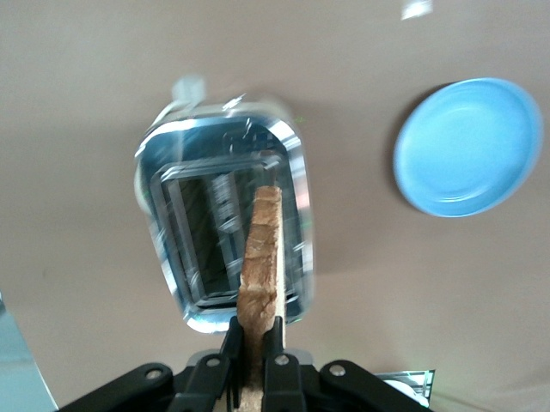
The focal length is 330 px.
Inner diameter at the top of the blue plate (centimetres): 18.6
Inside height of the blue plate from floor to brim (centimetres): 1.4
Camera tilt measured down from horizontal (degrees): 68
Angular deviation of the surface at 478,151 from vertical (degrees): 86
